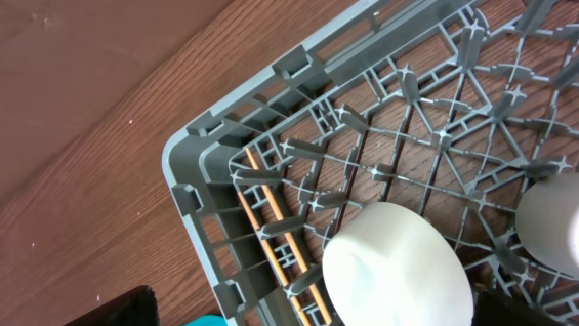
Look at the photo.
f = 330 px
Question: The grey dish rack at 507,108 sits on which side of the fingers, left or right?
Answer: right

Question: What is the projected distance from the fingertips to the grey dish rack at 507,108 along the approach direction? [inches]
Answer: 6.5

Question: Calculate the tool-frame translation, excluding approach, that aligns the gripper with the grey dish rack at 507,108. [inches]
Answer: right 5.4, up 0.9

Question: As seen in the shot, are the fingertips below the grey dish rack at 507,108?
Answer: yes

